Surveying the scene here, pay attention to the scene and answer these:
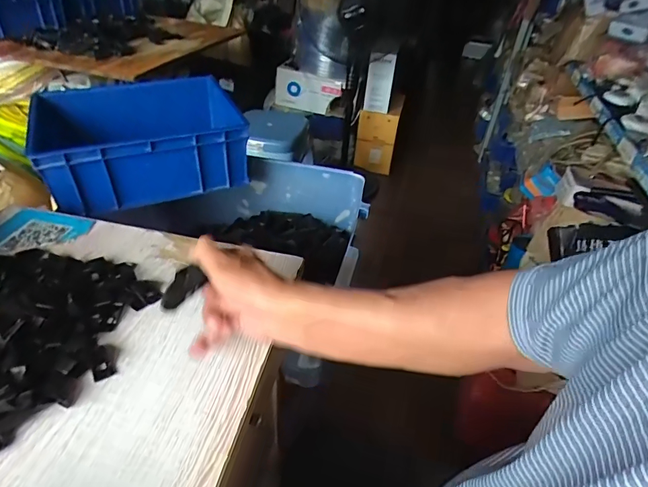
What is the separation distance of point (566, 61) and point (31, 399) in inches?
59.16

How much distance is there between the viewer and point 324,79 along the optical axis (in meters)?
1.941

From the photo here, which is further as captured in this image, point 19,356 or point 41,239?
point 41,239

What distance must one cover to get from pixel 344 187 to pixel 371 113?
132.7cm

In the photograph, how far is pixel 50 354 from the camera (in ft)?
1.322

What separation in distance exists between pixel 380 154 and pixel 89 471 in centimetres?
203.9

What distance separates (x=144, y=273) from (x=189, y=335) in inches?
5.10

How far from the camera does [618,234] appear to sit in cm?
78.8

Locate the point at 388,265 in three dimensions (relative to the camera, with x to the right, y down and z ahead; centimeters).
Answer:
(31.0, 10.6, 198.7)

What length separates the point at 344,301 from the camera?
0.373 meters

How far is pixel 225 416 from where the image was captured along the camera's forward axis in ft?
1.267

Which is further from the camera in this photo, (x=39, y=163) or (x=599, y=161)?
(x=599, y=161)

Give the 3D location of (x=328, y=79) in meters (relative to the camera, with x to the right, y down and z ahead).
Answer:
(0.021, -0.776, 1.941)

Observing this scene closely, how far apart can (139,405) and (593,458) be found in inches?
14.40

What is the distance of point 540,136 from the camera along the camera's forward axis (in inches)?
51.50

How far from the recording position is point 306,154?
1628mm

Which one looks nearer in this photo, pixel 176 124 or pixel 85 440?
pixel 85 440

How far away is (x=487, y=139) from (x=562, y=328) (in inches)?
102.82

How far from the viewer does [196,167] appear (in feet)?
2.372

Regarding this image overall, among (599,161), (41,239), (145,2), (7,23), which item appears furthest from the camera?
(145,2)

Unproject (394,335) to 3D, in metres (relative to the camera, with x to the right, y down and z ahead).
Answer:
(0.063, 0.083, 0.370)

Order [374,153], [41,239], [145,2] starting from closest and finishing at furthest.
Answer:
[41,239]
[145,2]
[374,153]

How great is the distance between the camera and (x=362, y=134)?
2.207 m
